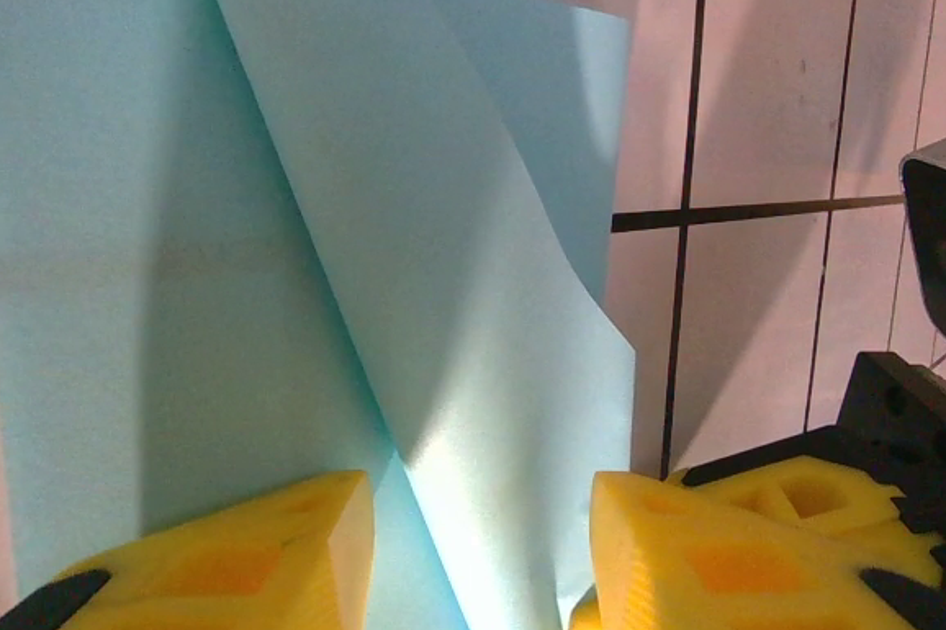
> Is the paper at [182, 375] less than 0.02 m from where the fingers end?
no
